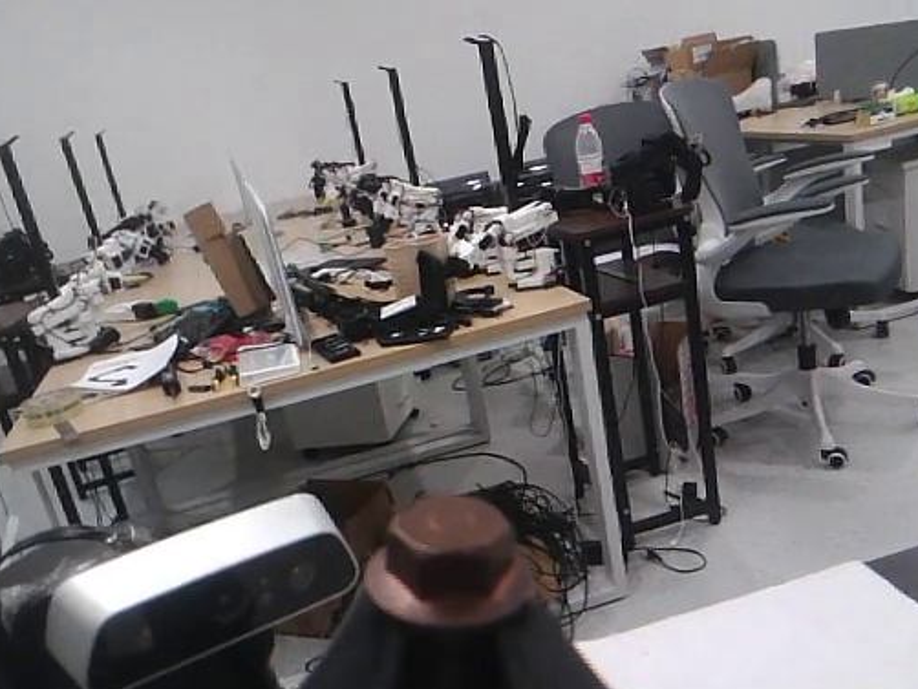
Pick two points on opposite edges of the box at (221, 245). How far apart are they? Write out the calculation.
Physical size ≈ 28.1 cm
Edges: (199, 207), (260, 311)
Size in the image = √((260 − 199)² + (311 − 207)²) = 121 px
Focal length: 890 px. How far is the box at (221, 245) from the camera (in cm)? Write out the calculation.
Distance = focal length × physical size / size in the image = 890 × 28.1 / 121 = 206.7 cm
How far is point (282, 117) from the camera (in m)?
4.106
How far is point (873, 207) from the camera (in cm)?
352.1
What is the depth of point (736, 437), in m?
2.782
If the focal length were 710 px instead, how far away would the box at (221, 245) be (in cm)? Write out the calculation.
Distance = focal length × physical size / size in the image = 710 × 28.1 / 121 = 164.9 cm
